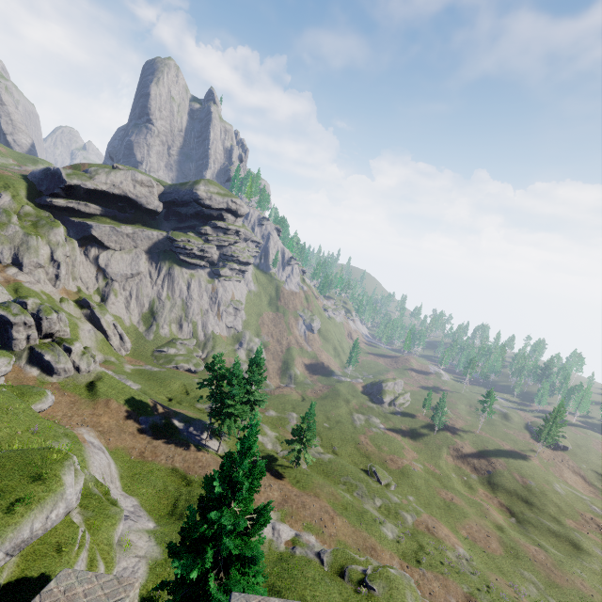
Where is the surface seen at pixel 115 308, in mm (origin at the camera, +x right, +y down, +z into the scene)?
(-41776, 1798, 67688)

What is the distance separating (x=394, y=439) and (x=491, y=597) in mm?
34389

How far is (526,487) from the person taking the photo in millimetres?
60875

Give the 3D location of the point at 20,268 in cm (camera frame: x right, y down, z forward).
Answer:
(-5055, -584, 5419)

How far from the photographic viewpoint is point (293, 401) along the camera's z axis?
235 feet

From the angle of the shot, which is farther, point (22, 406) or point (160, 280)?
point (160, 280)

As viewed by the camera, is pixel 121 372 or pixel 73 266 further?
pixel 73 266

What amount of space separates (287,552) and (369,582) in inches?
283

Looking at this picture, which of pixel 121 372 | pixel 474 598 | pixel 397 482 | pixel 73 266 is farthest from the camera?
pixel 73 266

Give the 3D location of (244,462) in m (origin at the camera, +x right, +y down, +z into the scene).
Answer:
(-2.33, 6.59, 12.30)

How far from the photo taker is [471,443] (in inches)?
2835

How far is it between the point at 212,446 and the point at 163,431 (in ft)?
22.4

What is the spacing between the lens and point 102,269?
68.6 m

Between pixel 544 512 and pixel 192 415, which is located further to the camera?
pixel 544 512

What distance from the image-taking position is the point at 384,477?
49.1 m

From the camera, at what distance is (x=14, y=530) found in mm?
13492

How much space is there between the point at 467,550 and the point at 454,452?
31.3 m

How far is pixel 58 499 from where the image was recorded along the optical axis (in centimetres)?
1515

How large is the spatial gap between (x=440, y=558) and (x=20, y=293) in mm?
72120

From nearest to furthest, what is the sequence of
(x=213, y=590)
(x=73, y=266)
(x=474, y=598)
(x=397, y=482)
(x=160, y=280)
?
(x=213, y=590) → (x=474, y=598) → (x=397, y=482) → (x=73, y=266) → (x=160, y=280)

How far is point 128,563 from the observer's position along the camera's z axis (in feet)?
63.2

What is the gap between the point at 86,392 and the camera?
122ft

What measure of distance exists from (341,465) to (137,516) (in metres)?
33.5
